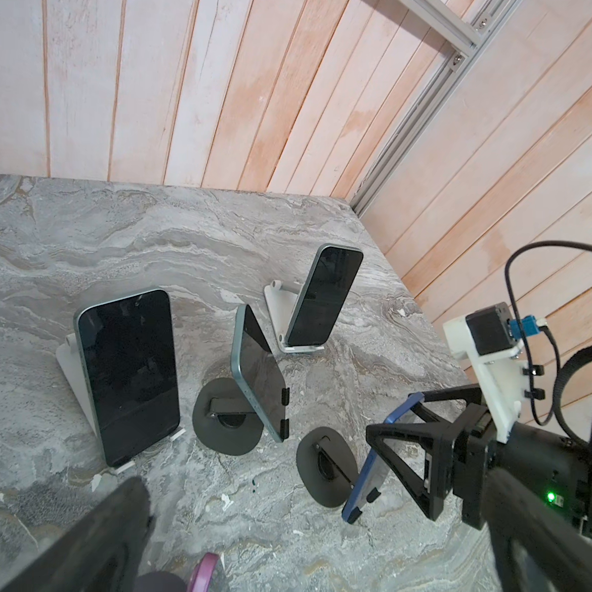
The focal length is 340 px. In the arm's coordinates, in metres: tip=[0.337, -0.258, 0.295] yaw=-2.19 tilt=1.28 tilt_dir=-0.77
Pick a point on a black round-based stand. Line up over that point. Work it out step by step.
Black round-based stand: at (229, 426)
Spot straight below the gripper: (196, 569)
Gap right in the picture ≈ 0.041 m
Gap up in the picture ≈ 0.142 m
Picture right, in the arm's axes = (cos(yaw), sin(yaw)) = (cos(-2.19), sin(-2.19)) = (-0.580, -0.814)
Picture up, in the arm's axes = (-sin(yaw), cos(yaw)) = (0.814, -0.580)
Move = gap right * picture right + gap up * picture up = 0.041 * (-0.580, -0.814) + 0.142 * (0.814, -0.580) = (0.092, -0.116) m
New position = tip + move = (0.337, -0.258) + (0.092, -0.116) = (0.429, -0.374) m
Length of the move = sqrt(0.092^2 + (-0.116)^2) = 0.148 m
Lined up to begin with (within 0.02 m)? 0.148 >= 0.02, so no
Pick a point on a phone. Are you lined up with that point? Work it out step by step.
Phone: at (124, 329)
Spot straight below the gripper: (196, 569)
Gap right in the picture ≈ -0.082 m
Gap up in the picture ≈ 0.144 m
Picture right, in the arm's axes = (cos(yaw), sin(yaw)) = (cos(-2.19), sin(-2.19)) = (-0.580, -0.814)
Picture up, in the arm's axes = (-sin(yaw), cos(yaw)) = (0.814, -0.580)
Move = gap right * picture right + gap up * picture up = -0.082 * (-0.580, -0.814) + 0.144 * (0.814, -0.580) = (0.165, -0.017) m
New position = tip + move = (0.337, -0.258) + (0.165, -0.017) = (0.502, -0.275) m
Length of the move = sqrt(0.165^2 + (-0.017)^2) = 0.166 m
Lined up (within 0.02 m)? 0.166 >= 0.02, so no
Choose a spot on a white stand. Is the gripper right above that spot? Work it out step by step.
White stand: at (280, 291)
Spot straight below the gripper: (196, 569)
Gap right in the picture ≈ 0.082 m
Gap up in the picture ≈ 0.351 m
Picture right, in the arm's axes = (cos(yaw), sin(yaw)) = (cos(-2.19), sin(-2.19)) = (-0.580, -0.814)
Picture up, in the arm's axes = (-sin(yaw), cos(yaw)) = (0.814, -0.580)
Move = gap right * picture right + gap up * picture up = 0.082 * (-0.580, -0.814) + 0.351 * (0.814, -0.580) = (0.238, -0.270) m
New position = tip + move = (0.337, -0.258) + (0.238, -0.270) = (0.575, -0.528) m
Length of the move = sqrt(0.238^2 + (-0.270)^2) = 0.360 m
Lined up (within 0.02 m)? 0.360 >= 0.02, so no
